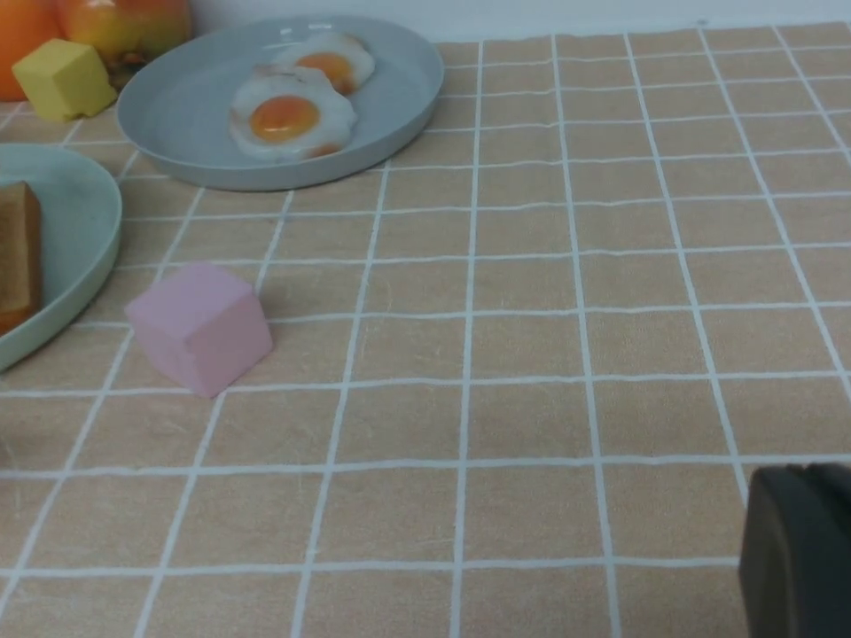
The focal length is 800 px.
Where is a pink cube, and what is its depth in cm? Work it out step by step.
Location: (202, 333)
Opposite edges: (165, 278), (241, 376)
Apparent size = sqrt((241 - 165)^2 + (376 - 278)^2) = 124 px
Actual size: about 4.7 cm
Distance = focal length * actual size / apparent size = 800 * 4.7 / 124 = 30.3 cm
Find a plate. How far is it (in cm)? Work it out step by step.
Location: (175, 98)
Opposite edges: (120, 127), (442, 81)
Apparent size = sqrt((442 - 120)^2 + (127 - 81)^2) = 325 px
Actual size: about 18.2 cm
Distance = focal length * actual size / apparent size = 800 * 18.2 / 325 = 44.8 cm
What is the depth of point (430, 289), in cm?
35.7
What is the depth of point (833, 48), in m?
0.50
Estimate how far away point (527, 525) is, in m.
0.27
